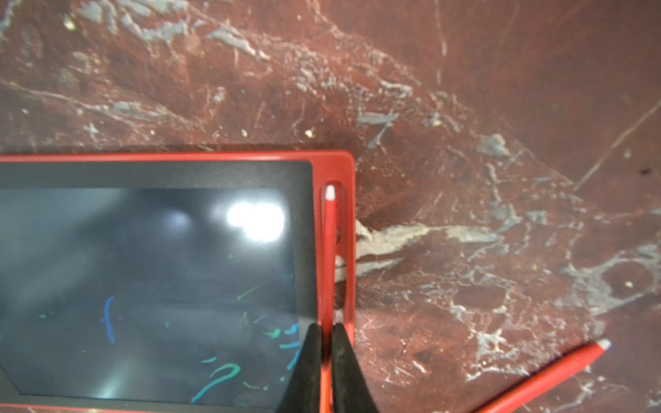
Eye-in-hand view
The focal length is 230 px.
How far into the scene is the spot at pixel (582, 332), counting from the camera, in m? Number only.

0.105

What's the straight distance from the spot at pixel (543, 311) over to the spot at pixel (390, 45), in m? Number only.

0.122

What distance separates the spot at pixel (432, 107) from the spot at pixel (595, 109), in m? Number only.

0.051

How far from the camera would you say the spot at pixel (543, 311) is, in m? Number only.

0.102

So how far away from us is the spot at pixel (390, 45) in this picture, in m? Number only.

0.072

Can you tell how far the spot at pixel (595, 109) is from the camera, in m? Number only.

0.074

